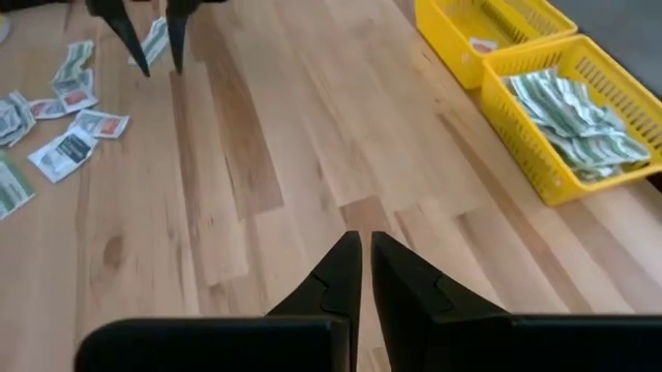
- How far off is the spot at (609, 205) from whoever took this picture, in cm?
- roughly 29cm
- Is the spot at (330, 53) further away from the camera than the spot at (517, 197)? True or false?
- true
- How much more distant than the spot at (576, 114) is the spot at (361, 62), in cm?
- roughly 12cm
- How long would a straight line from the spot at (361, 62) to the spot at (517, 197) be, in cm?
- roughly 23cm
